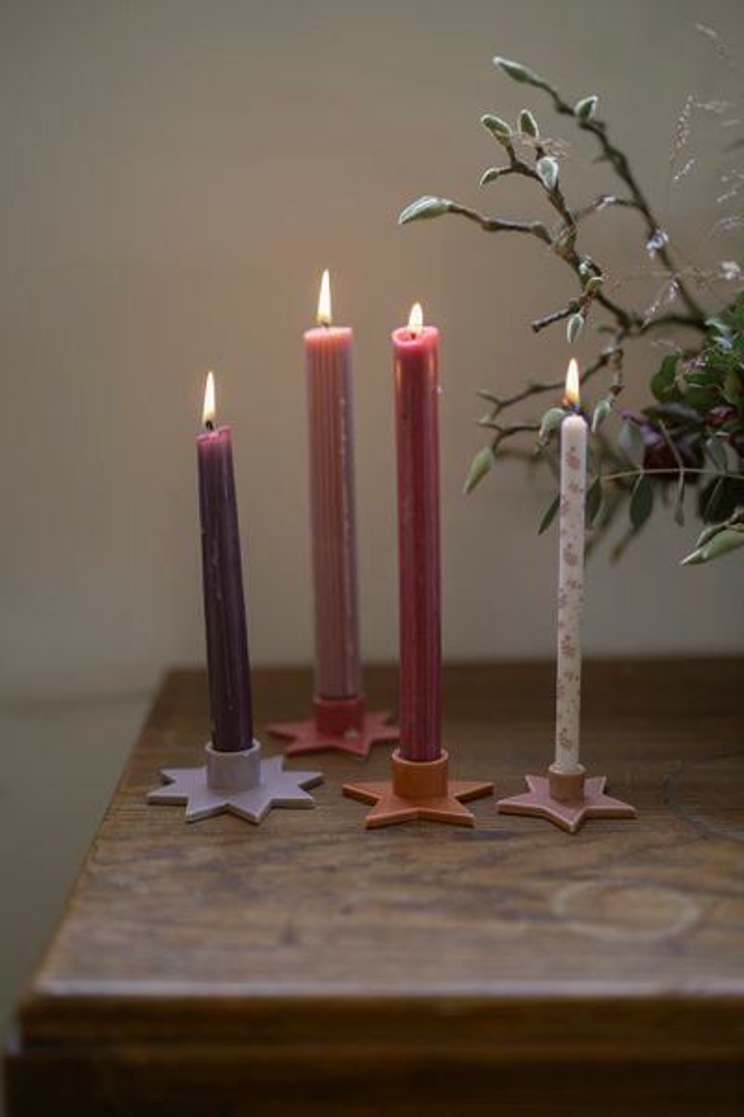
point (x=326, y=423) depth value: 107.5 cm.
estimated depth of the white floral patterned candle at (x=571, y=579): 96.8 cm.
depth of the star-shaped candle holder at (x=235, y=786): 100.3 cm.
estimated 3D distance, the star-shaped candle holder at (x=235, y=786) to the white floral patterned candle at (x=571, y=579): 19.3 cm.
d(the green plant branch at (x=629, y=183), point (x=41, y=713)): 46.8 cm.
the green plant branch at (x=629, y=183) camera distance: 109.3 cm.
